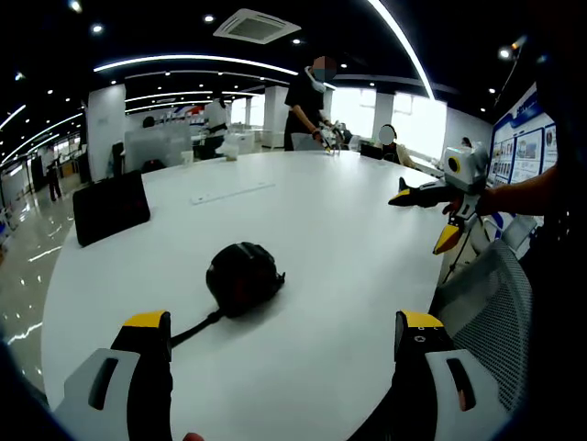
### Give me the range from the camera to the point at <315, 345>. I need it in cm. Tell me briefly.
About 20.3 cm.

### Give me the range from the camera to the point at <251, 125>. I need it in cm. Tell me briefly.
About 605.7 cm.

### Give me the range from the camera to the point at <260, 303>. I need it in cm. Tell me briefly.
About 25.5 cm.

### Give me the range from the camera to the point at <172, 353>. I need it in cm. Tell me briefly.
About 16.6 cm.

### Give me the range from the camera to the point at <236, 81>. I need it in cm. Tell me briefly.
About 511.8 cm.

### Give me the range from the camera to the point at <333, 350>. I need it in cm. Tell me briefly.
About 19.7 cm.

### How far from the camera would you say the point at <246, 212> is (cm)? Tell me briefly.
The camera is 49.4 cm from the point at <246, 212>.

